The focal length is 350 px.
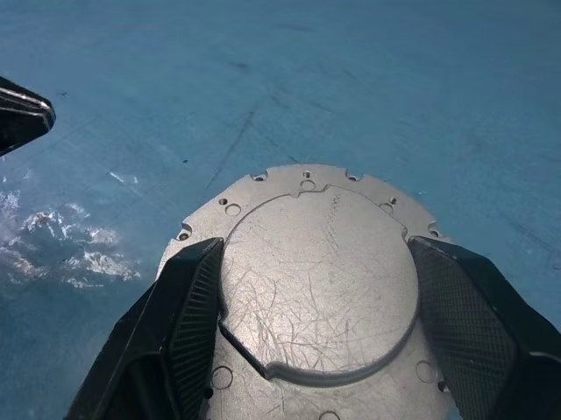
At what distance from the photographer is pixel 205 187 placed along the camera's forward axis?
0.161 meters

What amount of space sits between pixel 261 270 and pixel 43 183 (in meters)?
0.128

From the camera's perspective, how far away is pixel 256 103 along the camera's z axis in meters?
0.200

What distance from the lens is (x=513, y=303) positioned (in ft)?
0.217

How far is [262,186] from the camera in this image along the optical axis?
121 millimetres

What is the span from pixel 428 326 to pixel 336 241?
3.3 cm

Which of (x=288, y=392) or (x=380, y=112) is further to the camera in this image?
(x=380, y=112)

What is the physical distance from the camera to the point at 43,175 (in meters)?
0.165

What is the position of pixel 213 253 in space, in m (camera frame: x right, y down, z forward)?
(-0.017, 0.012, 0.094)

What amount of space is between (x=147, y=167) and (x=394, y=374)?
140 mm

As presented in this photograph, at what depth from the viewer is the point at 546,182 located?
17.2 cm

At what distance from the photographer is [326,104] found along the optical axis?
0.659 ft

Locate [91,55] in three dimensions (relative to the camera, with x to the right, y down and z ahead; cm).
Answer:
(-12.1, -10.2, 22.5)

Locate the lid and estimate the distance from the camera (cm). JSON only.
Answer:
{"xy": [320, 281], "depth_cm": 9.5}

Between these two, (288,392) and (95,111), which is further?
(95,111)

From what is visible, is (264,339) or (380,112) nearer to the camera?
(264,339)

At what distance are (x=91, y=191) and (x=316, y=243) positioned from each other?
116 millimetres

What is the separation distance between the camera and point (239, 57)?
0.741 feet
